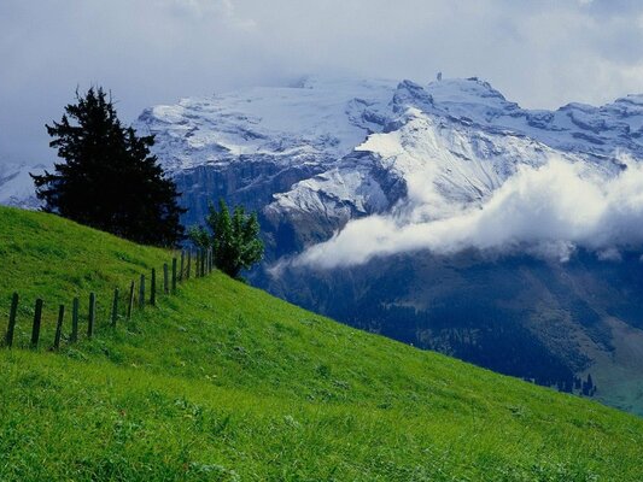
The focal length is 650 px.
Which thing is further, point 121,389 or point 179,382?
point 179,382

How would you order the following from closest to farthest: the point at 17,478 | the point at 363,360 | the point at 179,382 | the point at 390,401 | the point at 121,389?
the point at 17,478 → the point at 121,389 → the point at 179,382 → the point at 390,401 → the point at 363,360

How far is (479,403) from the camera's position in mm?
40777

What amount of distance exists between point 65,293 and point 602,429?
3538cm

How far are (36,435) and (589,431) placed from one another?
37.3m

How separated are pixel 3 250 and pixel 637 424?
47.1 metres

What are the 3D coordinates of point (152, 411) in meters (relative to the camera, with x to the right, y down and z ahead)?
(-4.36, 4.40, 16.81)

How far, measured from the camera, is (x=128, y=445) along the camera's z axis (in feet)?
44.3

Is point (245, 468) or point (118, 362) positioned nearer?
point (245, 468)

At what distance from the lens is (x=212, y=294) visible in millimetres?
46347

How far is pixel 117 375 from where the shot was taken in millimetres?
22541

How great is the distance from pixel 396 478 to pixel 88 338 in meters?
20.0

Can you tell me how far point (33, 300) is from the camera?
112 feet

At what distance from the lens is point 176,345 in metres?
34.1

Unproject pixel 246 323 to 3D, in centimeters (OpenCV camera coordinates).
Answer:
(-480, 531, 4191)

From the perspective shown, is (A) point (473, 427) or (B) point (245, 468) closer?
(B) point (245, 468)

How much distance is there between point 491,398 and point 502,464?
2563cm

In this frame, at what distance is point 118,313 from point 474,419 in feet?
64.6

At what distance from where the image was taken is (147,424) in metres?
15.2

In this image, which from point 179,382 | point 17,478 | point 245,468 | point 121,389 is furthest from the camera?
point 179,382

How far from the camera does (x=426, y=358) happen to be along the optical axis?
2087 inches

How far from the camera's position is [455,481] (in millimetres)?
17027

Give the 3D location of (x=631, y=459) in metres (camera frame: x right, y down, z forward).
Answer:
(14.50, 10.25, 30.77)
